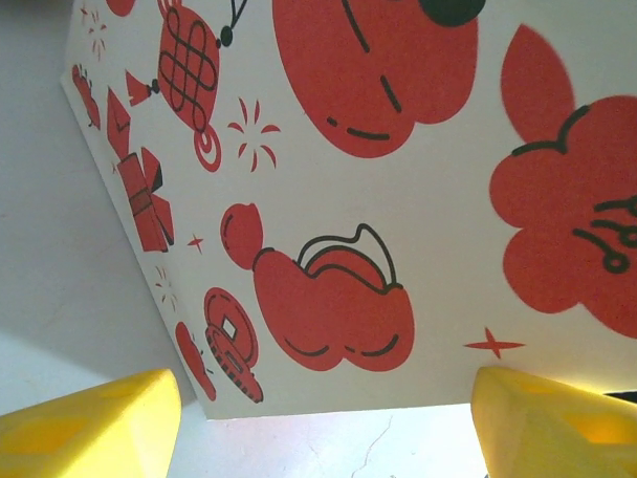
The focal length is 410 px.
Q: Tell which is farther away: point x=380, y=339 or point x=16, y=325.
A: Between point x=380, y=339 and point x=16, y=325, the more distant from the lens is point x=16, y=325.
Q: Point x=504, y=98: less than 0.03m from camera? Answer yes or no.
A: No.
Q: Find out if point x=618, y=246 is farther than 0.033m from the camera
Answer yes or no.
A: Yes.
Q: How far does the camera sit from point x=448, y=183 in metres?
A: The estimated depth of point x=448, y=183 from the camera is 0.085m.
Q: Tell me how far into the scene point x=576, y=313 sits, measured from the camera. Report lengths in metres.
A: Point x=576, y=313 lies at roughly 0.076m from the camera.
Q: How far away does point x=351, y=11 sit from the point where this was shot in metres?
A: The depth at point x=351, y=11 is 0.089m.
